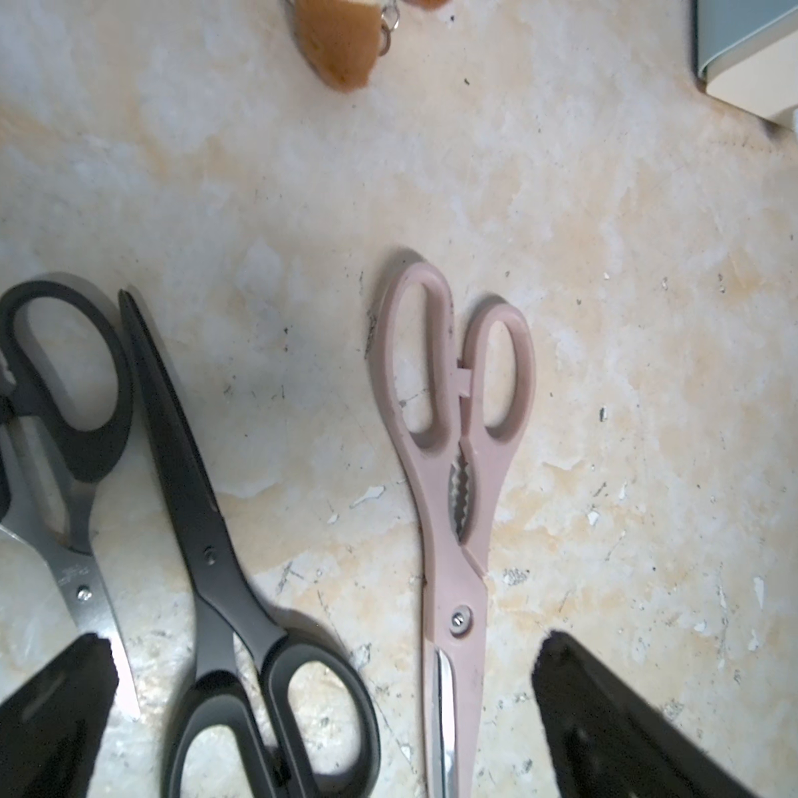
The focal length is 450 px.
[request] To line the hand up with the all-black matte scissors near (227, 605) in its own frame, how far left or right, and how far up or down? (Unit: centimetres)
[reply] Aligning the claw with the all-black matte scissors near (227, 605) in the gripper's frame takes 3.3 cm left and 2.4 cm down.
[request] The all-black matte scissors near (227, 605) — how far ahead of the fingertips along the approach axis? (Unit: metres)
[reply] The axial distance from the jaws to the all-black matte scissors near (227, 605) is 0.031 m.
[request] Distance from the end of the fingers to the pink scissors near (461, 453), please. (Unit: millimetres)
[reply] The gap between the jaw tips and the pink scissors near (461, 453) is about 100 mm.
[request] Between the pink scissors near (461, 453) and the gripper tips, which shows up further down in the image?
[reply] In the image, the gripper tips appear further down.
